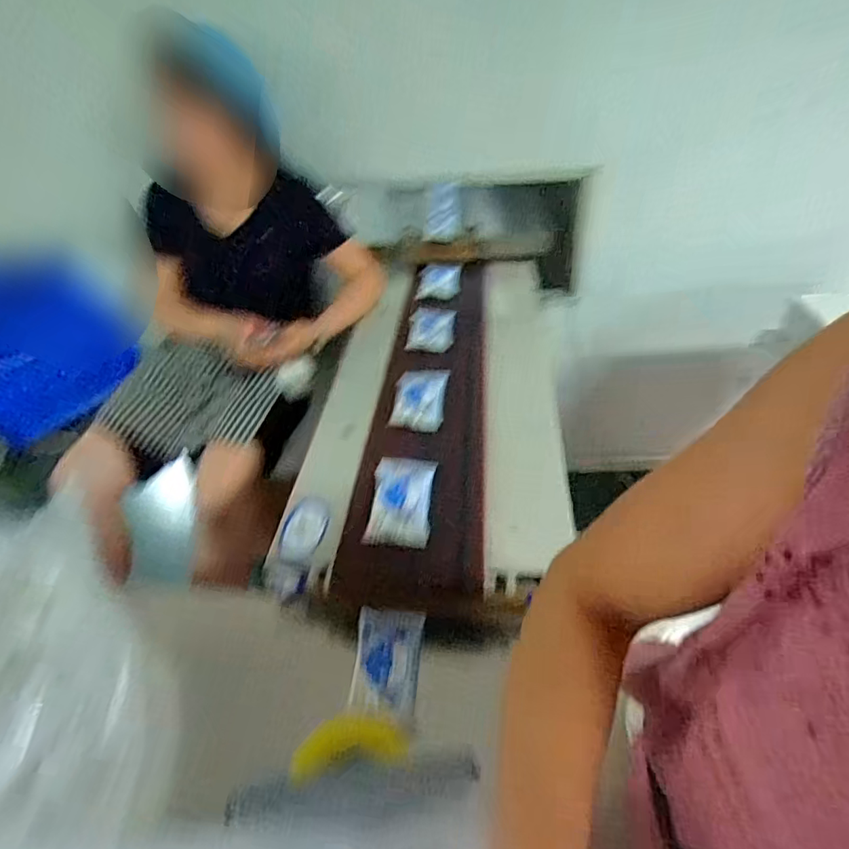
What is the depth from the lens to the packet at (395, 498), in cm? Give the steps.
Edges: (404, 458), (395, 546)
Physical span across the view ≈ 12.9 cm
Span in pixels = √((404 − 395)² + (546 − 458)²) = 88 px
Focal length ≈ 520 px
Distance from the camera = focal length × physical span / span in pixels = 520 × 12.9 / 88 = 76.2 cm
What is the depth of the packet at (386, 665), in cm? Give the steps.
Edges: (394, 610), (381, 711)
Physical span across the view ≈ 12.9 cm
Span in pixels = √((394 − 381)² + (711 − 610)²) = 102 px
Distance from the camera = focal length × physical span / span in pixels = 520 × 12.9 / 102 = 65.8 cm
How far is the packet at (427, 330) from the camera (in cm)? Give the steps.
Edges: (408, 330), (454, 330)
Physical span across the view ≈ 10.0 cm
Span in pixels = 454 − 408 = 46 px
Distance from the camera = focal length × physical span / span in pixels = 520 × 10.0 / 46 = 113.0 cm
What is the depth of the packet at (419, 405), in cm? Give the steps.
Edges: (425, 370), (415, 432)
Physical span across the view ≈ 11.4 cm
Span in pixels = √((425 − 415)² + (432 − 370)²) = 63 px
Distance from the camera = focal length × physical span / span in pixels = 520 × 11.4 / 63 = 94.1 cm
